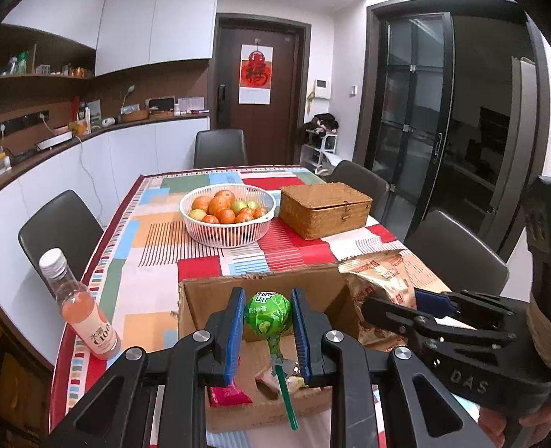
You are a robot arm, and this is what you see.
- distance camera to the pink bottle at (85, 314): 21 centimeters.
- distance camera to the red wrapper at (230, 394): 21 centimeters.
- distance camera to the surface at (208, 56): 139 centimeters.
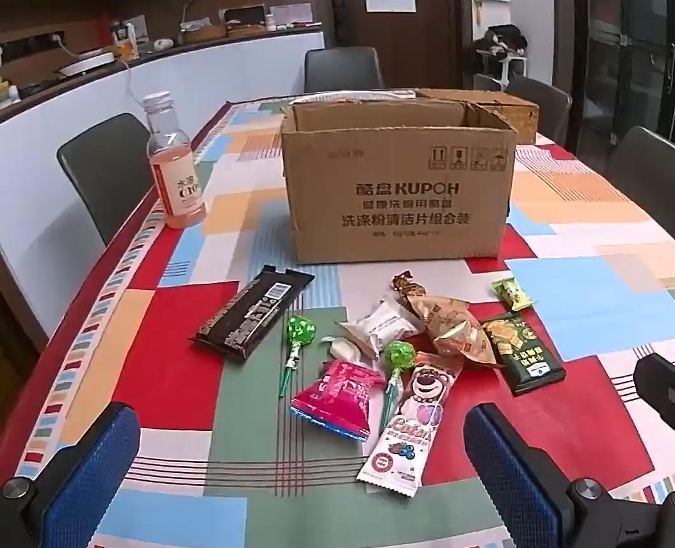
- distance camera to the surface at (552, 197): 56 centimeters.
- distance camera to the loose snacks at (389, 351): 30 centimeters.
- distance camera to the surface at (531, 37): 186 centimeters.
